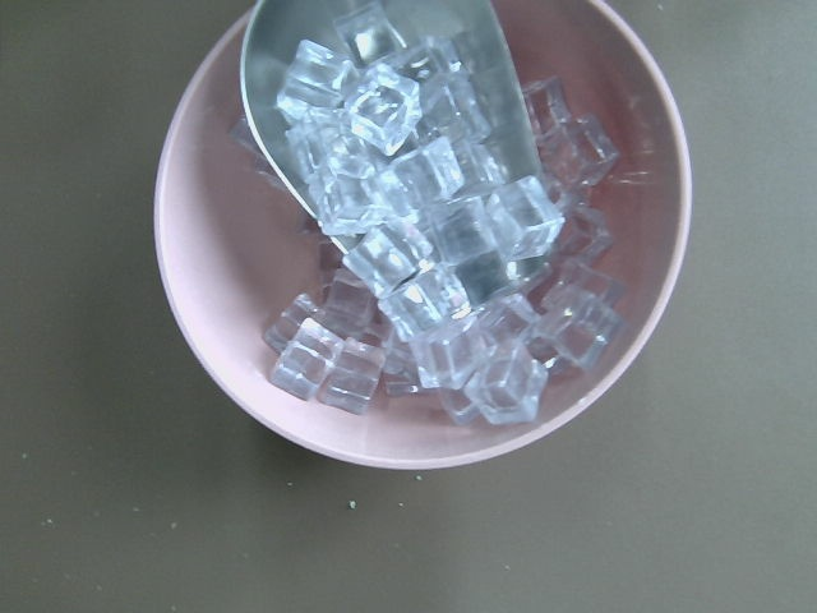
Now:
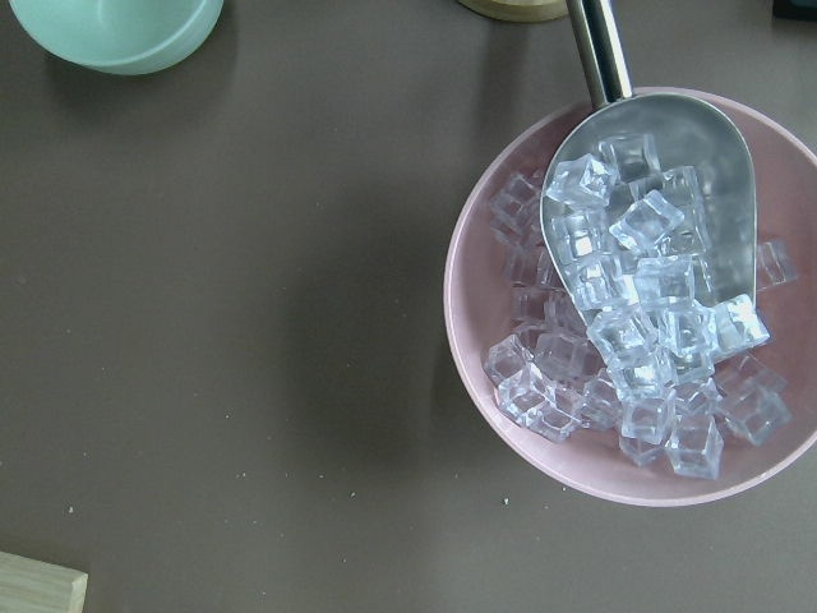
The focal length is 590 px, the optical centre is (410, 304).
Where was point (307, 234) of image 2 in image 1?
[90, 228]
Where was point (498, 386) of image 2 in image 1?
[281, 355]
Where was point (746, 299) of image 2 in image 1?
[531, 183]
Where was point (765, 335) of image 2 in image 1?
[556, 221]
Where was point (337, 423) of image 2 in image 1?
[147, 442]
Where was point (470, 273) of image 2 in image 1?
[229, 225]
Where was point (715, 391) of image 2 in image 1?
[531, 311]
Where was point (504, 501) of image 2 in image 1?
[350, 504]
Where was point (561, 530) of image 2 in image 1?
[424, 531]
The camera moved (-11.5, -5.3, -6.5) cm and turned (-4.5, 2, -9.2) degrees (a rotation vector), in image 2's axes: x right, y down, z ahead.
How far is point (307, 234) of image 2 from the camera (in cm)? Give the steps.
In image 1: (90, 228)
Lens distortion: small
With the camera's turn undone = (90, 228) rotated by (4.5, -2, 9.2) degrees = (78, 124)
Shift in x = 78 - 307 = -229 px
Pixels from centre = 78 - 410 = -332 px
Depth = (focal length * move right - pixels from centre * move ahead) / shift = (590 * (-11.5) - (-332) * (-6.5)) / (-229) = (-6785 - 2158) / (-229) = -8943 / (-229) = 39.1 cm
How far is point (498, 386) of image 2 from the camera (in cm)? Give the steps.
In image 1: (281, 355)
Lens distortion: small
With the camera's turn undone = (281, 355) rotated by (4.5, -2, 9.2) degrees = (257, 286)
Shift in x = 257 - 498 = -241 px
Pixels from centre = 257 - 410 = -153 px
Depth = (focal length * move right - pixels from centre * move ahead) / shift = (590 * (-11.5) - (-153) * (-6.5)) / (-241) = (-6785 - 994.5) / (-241) = -7779.5 / (-241) = 32.3 cm
